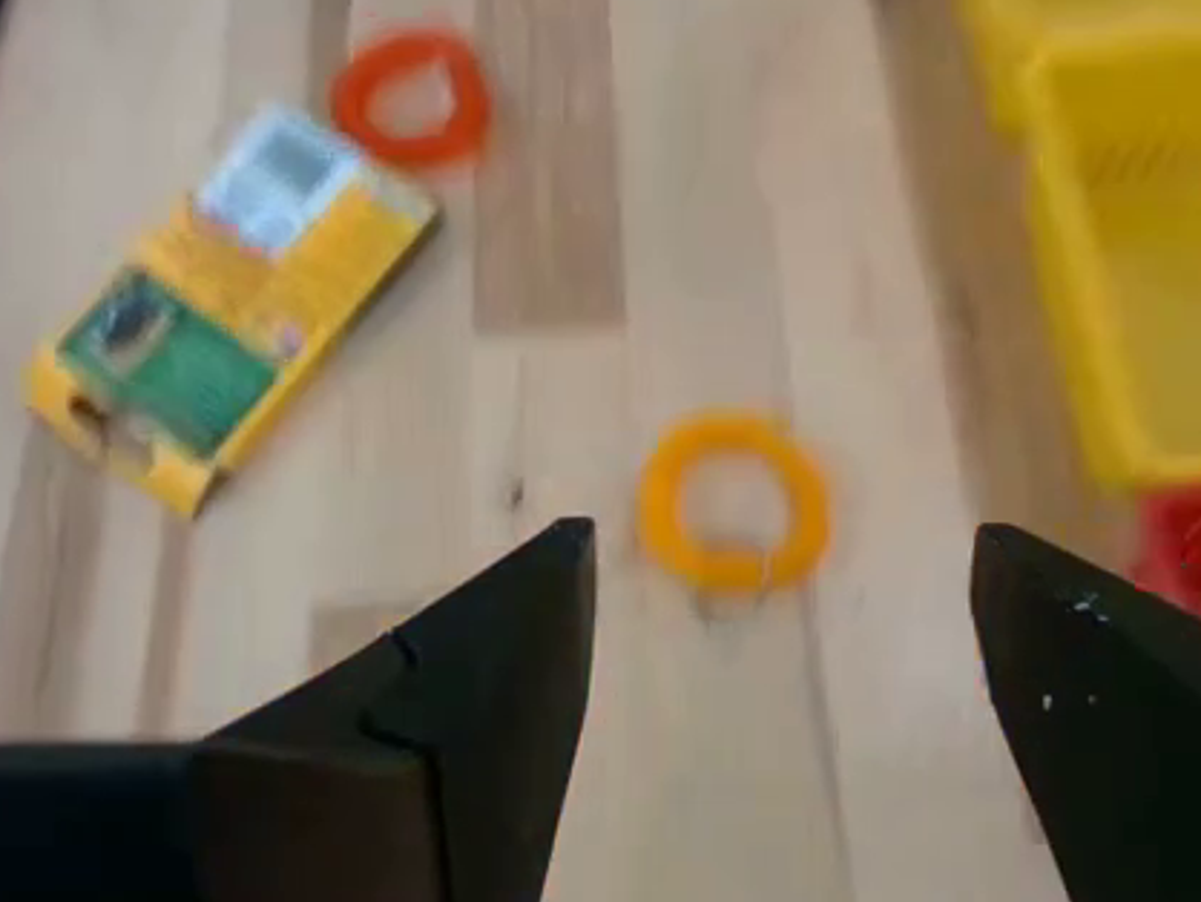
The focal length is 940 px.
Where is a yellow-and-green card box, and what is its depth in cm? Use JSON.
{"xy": [165, 383], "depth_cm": 26.1}
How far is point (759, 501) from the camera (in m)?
0.252
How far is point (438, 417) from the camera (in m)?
0.265
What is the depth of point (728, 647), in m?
0.238
